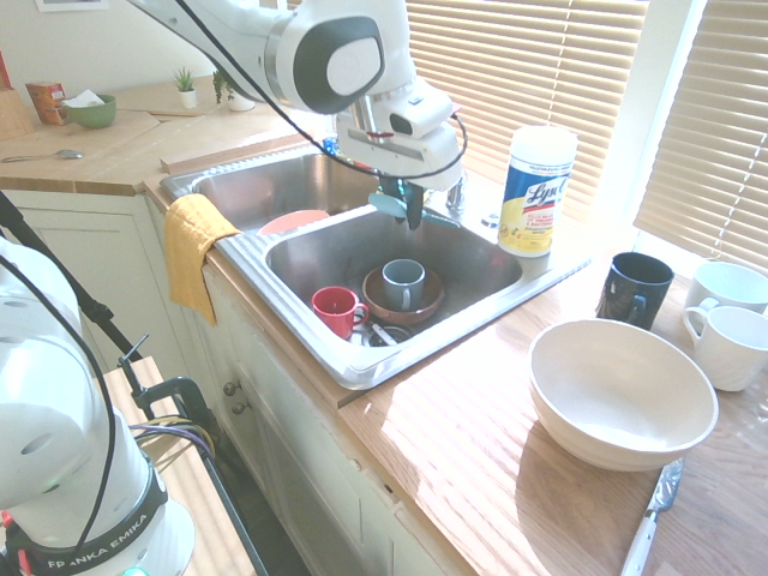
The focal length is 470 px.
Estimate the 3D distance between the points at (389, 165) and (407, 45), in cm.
15.1
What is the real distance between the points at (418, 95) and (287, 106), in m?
0.150
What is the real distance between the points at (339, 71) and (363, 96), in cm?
4.3
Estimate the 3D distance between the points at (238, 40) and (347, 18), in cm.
12.2
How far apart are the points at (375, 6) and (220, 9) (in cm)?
15.2
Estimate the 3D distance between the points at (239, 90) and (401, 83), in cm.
18.1
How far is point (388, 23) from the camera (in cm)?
48.2
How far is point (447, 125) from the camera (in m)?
0.547
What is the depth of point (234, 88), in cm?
52.4
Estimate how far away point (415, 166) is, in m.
0.585
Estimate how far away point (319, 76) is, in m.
0.437
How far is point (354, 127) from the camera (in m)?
0.636
